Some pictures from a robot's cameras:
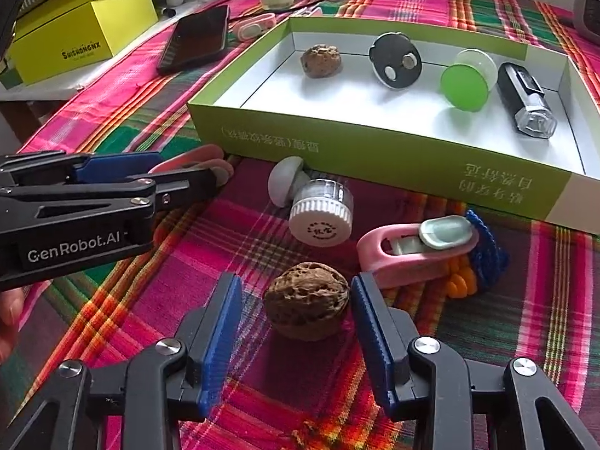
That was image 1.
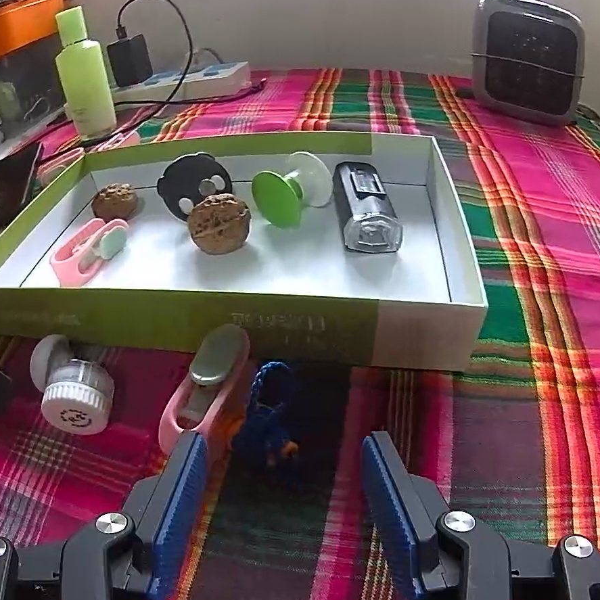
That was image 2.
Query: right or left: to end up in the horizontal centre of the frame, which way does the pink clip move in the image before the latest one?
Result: left
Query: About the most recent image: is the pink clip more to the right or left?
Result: left
